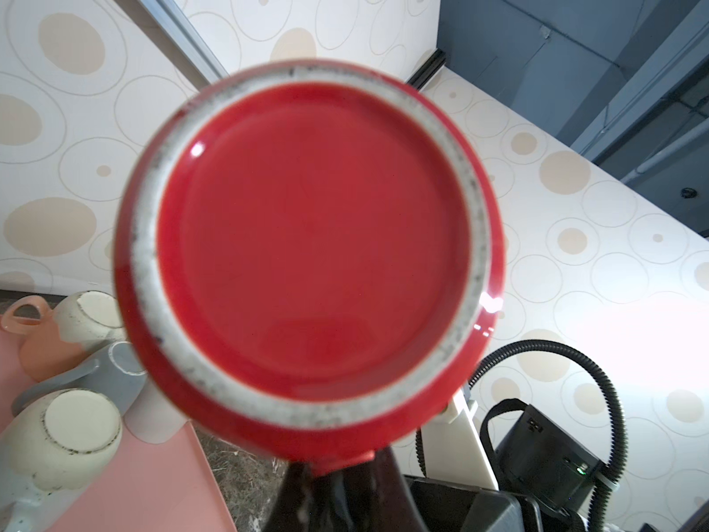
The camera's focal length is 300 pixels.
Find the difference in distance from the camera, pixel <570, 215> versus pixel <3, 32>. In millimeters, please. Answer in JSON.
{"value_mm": 433}
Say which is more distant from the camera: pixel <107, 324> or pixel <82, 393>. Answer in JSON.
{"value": "pixel <107, 324>"}
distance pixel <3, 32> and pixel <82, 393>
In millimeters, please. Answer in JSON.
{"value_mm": 346}
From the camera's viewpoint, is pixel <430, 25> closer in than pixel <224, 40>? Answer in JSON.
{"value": false}
